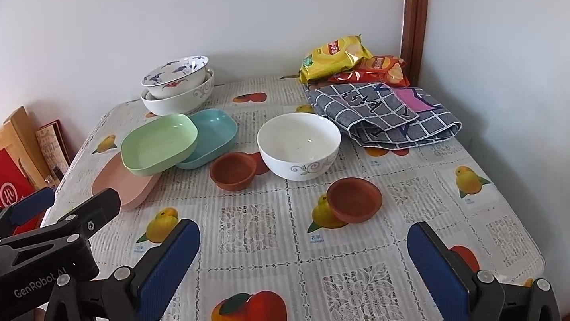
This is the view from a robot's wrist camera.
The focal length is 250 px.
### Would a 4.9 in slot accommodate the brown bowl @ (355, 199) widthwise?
Yes.

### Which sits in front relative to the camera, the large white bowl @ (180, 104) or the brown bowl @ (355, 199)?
brown bowl

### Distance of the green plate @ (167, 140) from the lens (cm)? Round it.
41

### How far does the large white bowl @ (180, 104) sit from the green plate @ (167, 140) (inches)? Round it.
5

